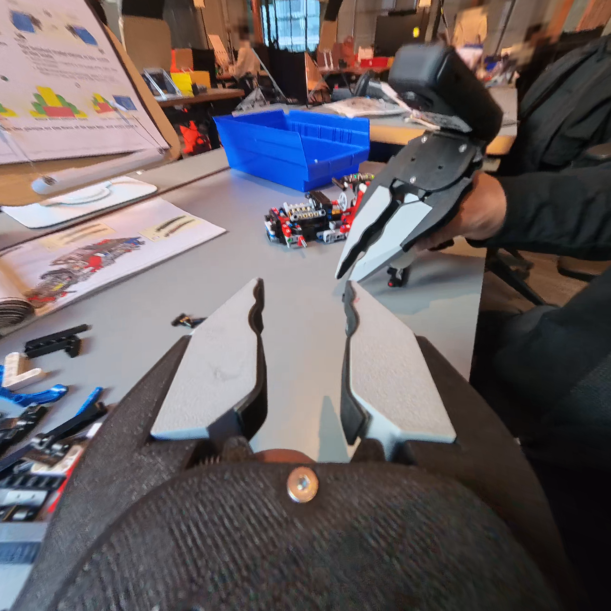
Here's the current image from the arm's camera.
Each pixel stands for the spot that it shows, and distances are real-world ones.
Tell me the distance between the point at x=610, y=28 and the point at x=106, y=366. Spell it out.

Four thousand five hundred ninety-six millimetres.

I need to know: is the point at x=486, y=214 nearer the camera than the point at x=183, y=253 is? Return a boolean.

True

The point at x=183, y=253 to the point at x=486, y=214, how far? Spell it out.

Three hundred sixty-one millimetres.

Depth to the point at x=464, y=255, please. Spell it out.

Three hundred forty-six millimetres.

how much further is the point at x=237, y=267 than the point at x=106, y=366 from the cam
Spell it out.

One hundred seven millimetres.

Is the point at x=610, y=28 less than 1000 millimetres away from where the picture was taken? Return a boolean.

False

